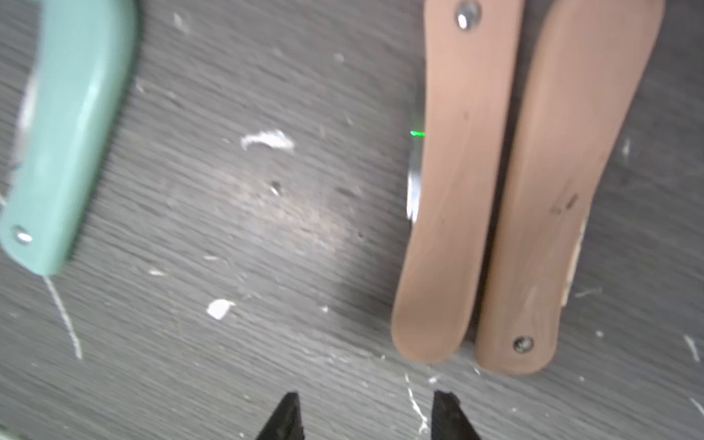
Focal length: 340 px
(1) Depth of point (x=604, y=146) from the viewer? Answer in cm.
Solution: 7.5
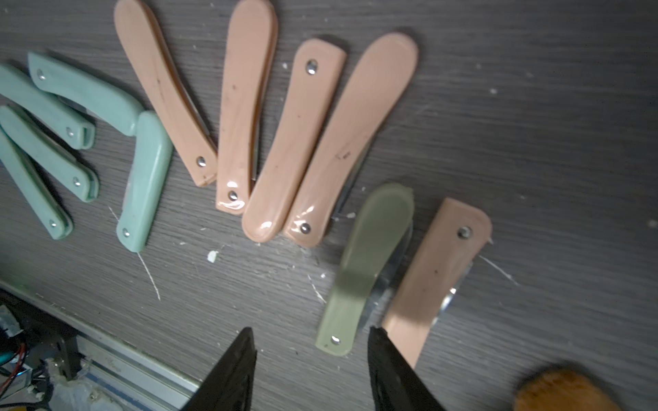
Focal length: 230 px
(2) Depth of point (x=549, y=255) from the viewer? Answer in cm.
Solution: 9.7
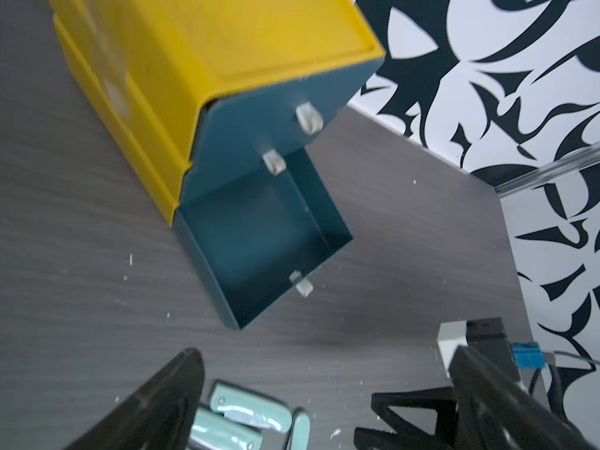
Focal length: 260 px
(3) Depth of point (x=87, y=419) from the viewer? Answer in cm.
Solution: 25.0
